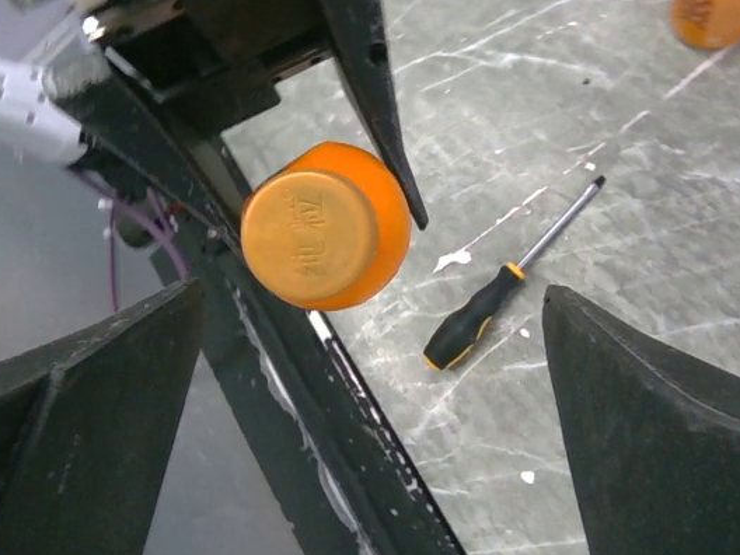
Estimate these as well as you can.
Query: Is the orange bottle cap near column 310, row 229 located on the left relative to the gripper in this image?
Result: Yes
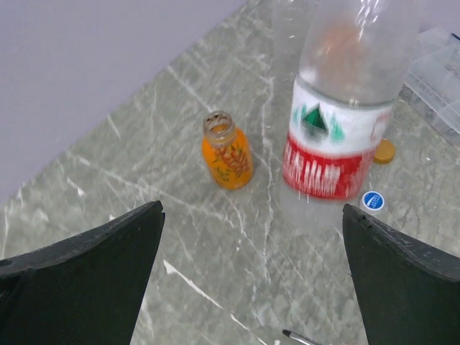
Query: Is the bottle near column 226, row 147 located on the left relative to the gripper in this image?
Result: Yes
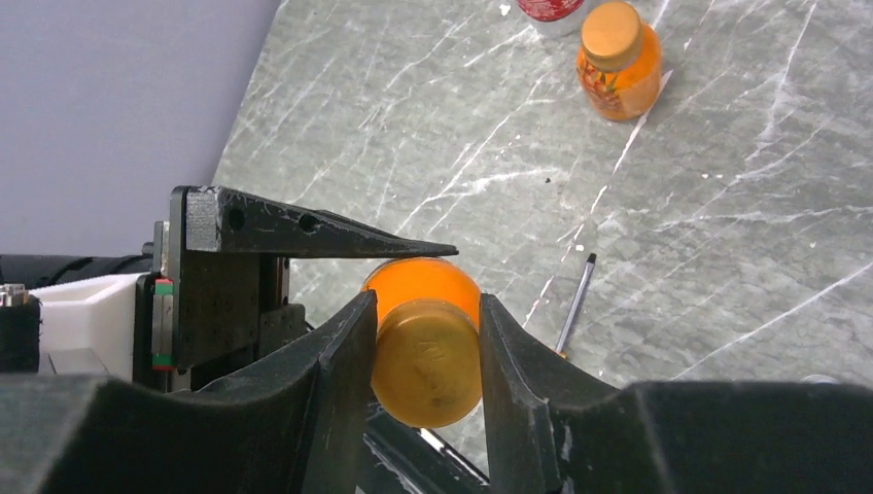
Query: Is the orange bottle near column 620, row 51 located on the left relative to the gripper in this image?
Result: No
